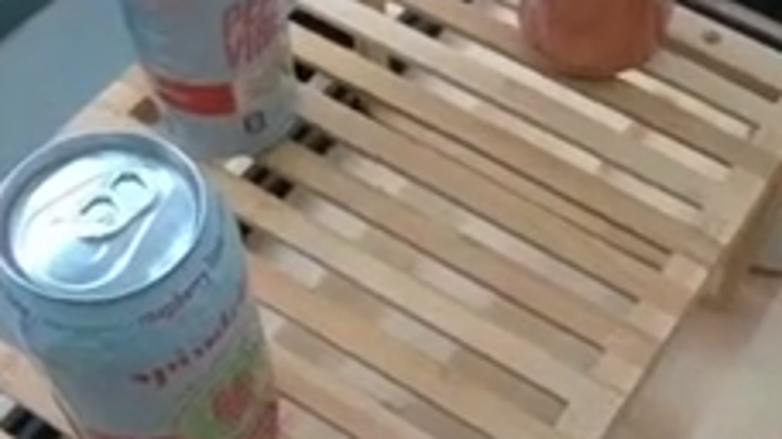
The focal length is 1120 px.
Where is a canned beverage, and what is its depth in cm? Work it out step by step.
Location: (118, 241)
Edge pixels: (42, 366), (244, 265)
Span in pixels = √((244 − 42)² + (366 − 265)²) = 226 px
True span ≈ 5.8 cm
Distance = focal length × true span / span in pixels = 1120 × 5.8 / 226 = 28.7 cm
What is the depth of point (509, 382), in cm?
48.2
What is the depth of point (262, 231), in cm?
43.3
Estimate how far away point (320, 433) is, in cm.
45.6
